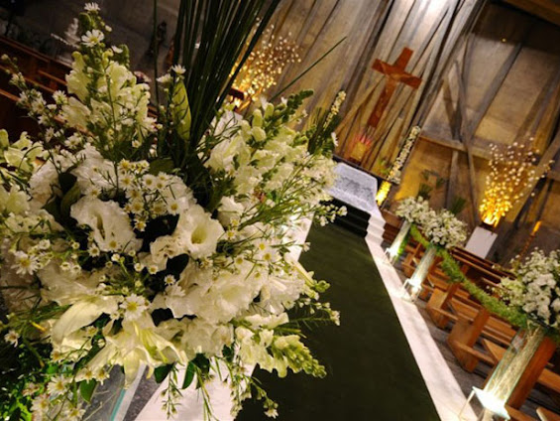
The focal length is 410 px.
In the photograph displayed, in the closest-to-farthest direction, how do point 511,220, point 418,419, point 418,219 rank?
point 418,419
point 418,219
point 511,220

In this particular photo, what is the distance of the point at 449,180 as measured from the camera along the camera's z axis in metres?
14.3

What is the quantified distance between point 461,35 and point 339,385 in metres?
13.1

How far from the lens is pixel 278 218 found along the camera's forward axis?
0.90 metres

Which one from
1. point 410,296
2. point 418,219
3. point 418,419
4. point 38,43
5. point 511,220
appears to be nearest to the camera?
point 418,419

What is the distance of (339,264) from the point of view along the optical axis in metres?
6.03

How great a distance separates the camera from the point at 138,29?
1166 cm

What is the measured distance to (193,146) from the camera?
829 millimetres

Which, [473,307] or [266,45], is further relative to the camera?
[266,45]

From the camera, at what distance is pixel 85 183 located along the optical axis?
729mm

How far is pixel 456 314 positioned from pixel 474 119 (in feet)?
34.4

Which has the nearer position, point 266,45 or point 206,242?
point 206,242

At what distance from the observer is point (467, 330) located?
17.0 ft

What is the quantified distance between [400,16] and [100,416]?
1417 cm

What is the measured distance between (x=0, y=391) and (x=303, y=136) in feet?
2.58

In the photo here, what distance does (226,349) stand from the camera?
85 cm

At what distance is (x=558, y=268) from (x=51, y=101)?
5.00 m

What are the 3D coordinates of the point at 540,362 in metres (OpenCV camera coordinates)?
(2.43, 1.42, 3.77)

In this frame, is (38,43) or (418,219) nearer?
(418,219)

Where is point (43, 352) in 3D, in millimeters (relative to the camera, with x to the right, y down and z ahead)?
(-411, 247, 731)

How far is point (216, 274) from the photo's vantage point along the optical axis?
75cm

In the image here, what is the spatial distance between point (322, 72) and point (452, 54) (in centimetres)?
421

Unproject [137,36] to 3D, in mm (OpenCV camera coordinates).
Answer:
(-3988, -4866, 11684)
